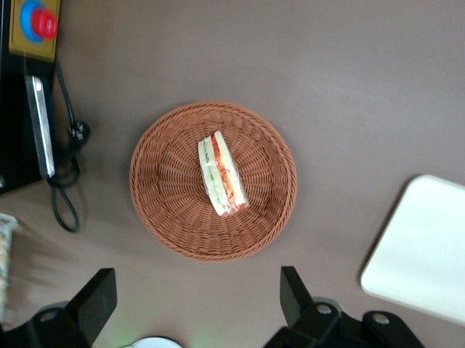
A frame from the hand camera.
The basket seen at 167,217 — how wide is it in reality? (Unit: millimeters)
I'd estimate 292 mm.
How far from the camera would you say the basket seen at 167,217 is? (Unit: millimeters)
Roughly 545 mm from the viewpoint.
